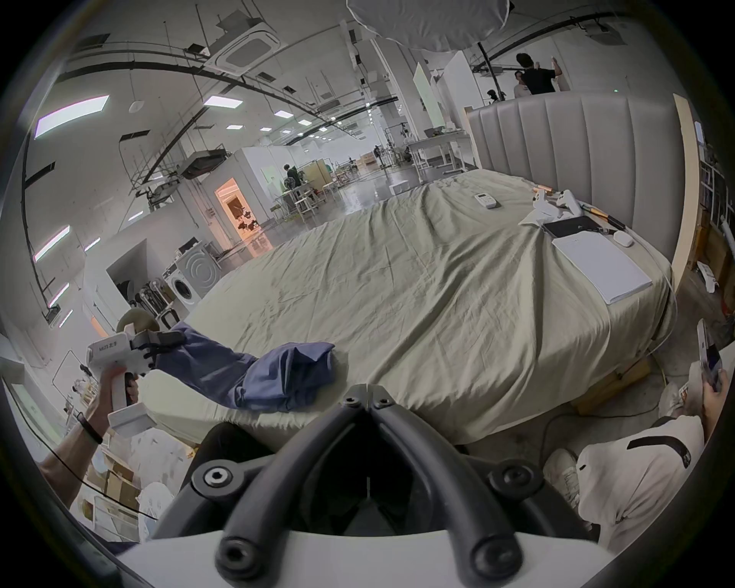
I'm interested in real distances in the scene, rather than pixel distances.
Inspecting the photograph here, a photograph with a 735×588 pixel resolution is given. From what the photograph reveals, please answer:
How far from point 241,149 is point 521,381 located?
8.088m

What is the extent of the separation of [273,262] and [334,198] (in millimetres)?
4871

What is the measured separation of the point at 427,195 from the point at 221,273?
3.004 m

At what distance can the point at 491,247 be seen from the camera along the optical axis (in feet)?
1.438

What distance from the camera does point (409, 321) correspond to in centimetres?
37.2

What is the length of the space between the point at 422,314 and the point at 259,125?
8.671 metres

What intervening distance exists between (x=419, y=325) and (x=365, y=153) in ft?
24.961

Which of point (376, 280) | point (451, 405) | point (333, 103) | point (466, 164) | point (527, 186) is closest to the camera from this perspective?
point (451, 405)

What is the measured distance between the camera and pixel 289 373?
0.315m

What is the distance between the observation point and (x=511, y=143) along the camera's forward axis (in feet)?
2.061

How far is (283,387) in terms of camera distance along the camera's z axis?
30.1 centimetres

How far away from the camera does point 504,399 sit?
9.14 inches

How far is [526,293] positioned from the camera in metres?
0.298

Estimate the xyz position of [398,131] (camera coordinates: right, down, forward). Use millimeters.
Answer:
(975, -5156, 5579)

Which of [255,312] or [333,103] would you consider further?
[333,103]

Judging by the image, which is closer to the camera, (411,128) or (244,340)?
(244,340)

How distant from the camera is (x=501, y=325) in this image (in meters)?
0.286

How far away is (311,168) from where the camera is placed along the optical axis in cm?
598.5

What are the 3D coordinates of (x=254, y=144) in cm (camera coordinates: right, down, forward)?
(-397.8, -528.3, 577.8)

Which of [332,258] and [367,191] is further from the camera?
[367,191]

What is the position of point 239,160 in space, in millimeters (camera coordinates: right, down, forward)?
(-4163, -4349, 5398)

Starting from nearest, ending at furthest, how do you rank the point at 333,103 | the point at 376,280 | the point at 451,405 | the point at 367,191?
the point at 451,405, the point at 376,280, the point at 367,191, the point at 333,103

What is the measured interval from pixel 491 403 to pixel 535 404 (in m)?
0.091
